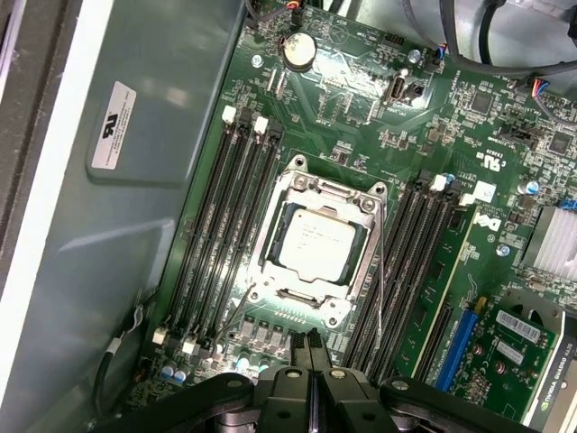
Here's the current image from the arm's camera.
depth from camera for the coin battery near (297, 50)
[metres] 0.222 metres
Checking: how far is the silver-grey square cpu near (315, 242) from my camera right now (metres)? 0.231 metres
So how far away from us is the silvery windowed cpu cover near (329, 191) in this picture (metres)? 0.230 metres
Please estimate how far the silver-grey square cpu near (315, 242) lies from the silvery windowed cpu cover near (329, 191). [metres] 0.034 metres
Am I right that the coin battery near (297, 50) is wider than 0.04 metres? no
